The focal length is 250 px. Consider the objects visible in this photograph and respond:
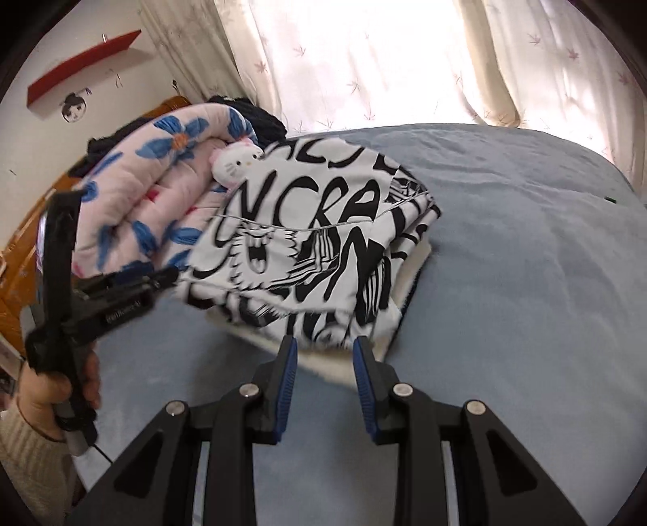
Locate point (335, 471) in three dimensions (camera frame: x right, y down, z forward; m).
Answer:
(0.013, 0.233, 0.238)

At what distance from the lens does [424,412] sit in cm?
6.7

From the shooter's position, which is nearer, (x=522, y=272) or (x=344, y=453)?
(x=344, y=453)

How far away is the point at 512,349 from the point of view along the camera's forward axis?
258 mm

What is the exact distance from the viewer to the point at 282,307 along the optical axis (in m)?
0.28

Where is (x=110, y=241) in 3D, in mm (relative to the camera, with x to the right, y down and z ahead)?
(-500, -86, 421)

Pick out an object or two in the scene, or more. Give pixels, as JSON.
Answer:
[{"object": "wooden headboard", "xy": [24, 251]}]

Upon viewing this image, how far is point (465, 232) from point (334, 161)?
0.26m

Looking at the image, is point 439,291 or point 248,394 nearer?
point 248,394

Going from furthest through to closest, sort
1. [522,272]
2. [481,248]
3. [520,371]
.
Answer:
[481,248] → [522,272] → [520,371]

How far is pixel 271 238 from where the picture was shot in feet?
1.10

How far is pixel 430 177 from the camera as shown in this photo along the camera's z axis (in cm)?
53.4

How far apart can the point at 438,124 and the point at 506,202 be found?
0.55 m

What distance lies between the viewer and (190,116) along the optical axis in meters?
0.51

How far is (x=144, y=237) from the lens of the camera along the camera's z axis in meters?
0.49

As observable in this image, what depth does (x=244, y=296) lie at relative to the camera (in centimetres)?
28.3

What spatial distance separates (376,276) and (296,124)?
3.324 feet

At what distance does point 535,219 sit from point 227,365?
64.8 cm
